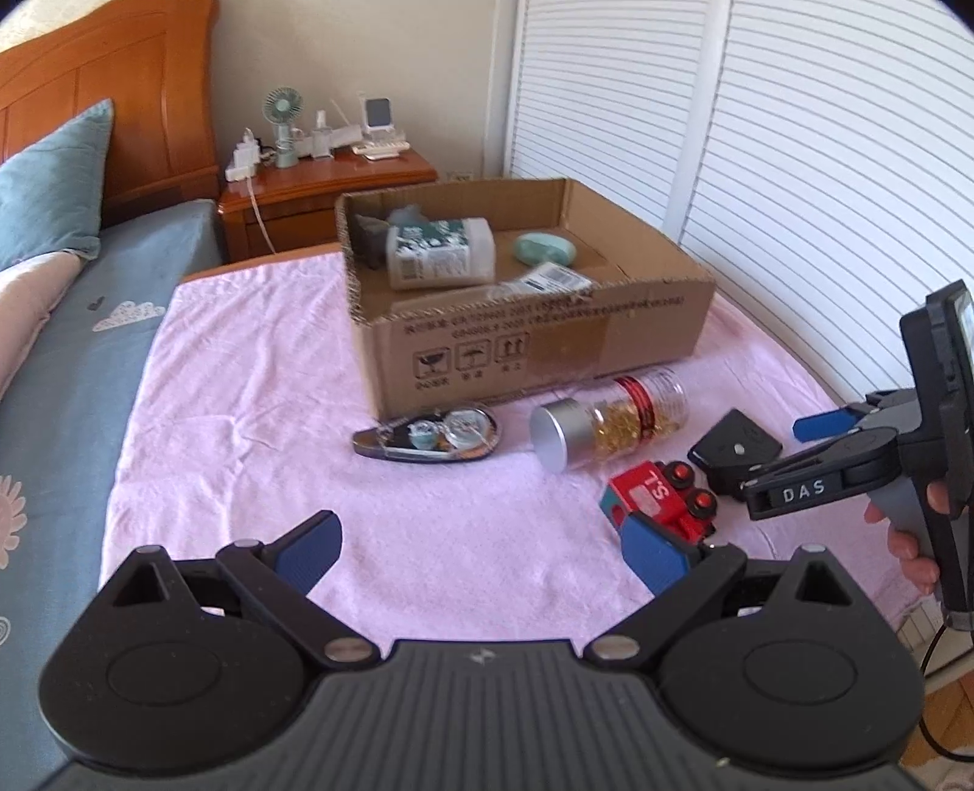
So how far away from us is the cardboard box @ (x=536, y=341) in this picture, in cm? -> 27.1 cm
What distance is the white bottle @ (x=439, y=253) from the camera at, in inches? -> 13.0 in
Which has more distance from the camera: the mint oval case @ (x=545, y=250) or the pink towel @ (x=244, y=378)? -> the mint oval case
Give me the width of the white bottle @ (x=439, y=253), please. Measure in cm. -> 8.4 cm
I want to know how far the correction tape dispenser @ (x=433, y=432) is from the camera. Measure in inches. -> 10.4 in
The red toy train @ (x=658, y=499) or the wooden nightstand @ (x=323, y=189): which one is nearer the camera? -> the red toy train
